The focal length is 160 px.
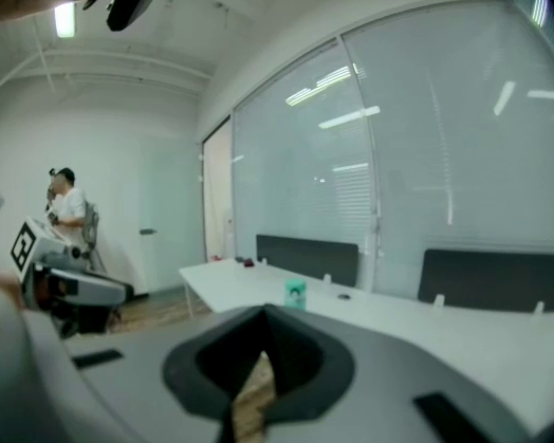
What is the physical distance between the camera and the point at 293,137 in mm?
1054

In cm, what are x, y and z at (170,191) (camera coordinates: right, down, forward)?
(-152.3, -44.5, 198.6)

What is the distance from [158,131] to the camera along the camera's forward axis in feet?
6.275

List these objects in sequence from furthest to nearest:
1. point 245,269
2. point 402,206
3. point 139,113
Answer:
point 139,113
point 245,269
point 402,206

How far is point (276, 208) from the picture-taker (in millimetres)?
1195

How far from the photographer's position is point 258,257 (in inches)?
51.13

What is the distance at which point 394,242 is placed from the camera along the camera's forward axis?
0.668 meters

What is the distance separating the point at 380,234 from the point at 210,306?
0.886m

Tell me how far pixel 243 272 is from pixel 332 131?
3.589 ft

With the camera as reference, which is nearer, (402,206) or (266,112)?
(402,206)

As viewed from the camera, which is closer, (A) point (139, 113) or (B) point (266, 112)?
(B) point (266, 112)

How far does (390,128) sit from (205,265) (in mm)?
1555

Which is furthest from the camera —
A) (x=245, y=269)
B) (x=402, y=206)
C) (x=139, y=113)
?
(x=139, y=113)

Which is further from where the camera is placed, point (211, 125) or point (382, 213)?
point (211, 125)

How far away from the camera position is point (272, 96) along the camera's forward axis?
1.167 metres

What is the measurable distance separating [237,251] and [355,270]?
3.827ft

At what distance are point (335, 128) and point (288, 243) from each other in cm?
78.2

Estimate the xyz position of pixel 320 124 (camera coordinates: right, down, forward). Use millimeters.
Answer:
(281, -607, 904)

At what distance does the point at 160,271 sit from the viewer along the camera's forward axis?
1837 mm

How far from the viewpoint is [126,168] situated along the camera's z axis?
1576 mm

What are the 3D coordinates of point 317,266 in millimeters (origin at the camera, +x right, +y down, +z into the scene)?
(249, 273, 928)

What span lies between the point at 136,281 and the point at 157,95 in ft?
9.836

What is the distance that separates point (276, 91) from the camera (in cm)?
113.1
